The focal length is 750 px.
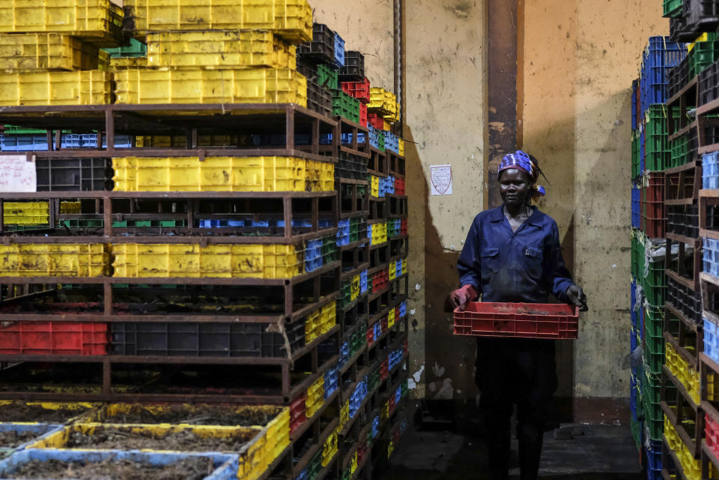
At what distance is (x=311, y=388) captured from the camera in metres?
5.09

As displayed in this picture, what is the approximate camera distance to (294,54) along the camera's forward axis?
5137mm

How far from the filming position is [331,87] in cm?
693

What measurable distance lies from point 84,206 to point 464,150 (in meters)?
4.65

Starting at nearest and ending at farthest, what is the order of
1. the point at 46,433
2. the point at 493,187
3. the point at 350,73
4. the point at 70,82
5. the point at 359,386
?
1. the point at 46,433
2. the point at 70,82
3. the point at 359,386
4. the point at 350,73
5. the point at 493,187

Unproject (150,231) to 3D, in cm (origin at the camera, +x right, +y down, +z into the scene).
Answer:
(-180, -7, 645)

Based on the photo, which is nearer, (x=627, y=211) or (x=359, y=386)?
(x=359, y=386)

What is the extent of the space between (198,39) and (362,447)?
3900 millimetres

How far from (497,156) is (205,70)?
554 cm

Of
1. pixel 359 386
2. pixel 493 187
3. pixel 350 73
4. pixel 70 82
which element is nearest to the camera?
pixel 70 82

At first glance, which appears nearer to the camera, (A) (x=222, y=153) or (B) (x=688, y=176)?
(A) (x=222, y=153)

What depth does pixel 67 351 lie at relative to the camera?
4.79 meters

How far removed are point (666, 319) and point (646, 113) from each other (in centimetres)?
186

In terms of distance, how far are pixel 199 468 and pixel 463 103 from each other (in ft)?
22.8

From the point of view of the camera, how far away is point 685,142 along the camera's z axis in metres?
5.09

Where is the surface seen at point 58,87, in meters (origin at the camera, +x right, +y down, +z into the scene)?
(-1.93, -0.98, 4.81)

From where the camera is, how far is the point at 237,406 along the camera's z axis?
15.3 feet

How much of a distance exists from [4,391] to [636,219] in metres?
5.76

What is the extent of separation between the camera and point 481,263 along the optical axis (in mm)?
6309

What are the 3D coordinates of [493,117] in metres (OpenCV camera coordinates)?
(1.70, -1.55, 9.52)

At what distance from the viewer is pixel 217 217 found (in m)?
6.26

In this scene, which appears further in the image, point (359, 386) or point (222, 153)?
point (359, 386)

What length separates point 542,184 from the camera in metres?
9.39
